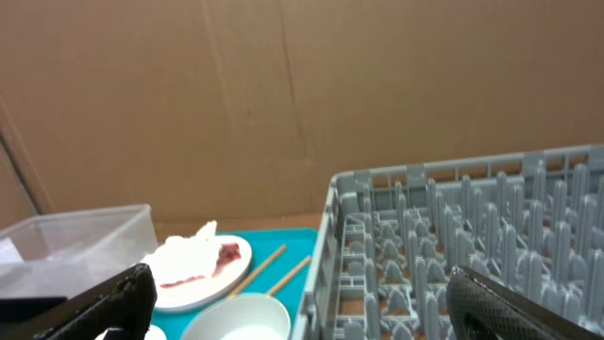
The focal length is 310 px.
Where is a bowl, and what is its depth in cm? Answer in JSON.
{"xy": [248, 316], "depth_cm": 37.6}
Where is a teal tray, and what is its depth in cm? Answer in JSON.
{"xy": [267, 240], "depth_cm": 58.7}
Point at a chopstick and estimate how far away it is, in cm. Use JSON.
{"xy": [279, 284], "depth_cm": 44.9}
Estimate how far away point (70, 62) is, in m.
0.69
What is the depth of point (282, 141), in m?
0.64
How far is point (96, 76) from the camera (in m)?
0.69
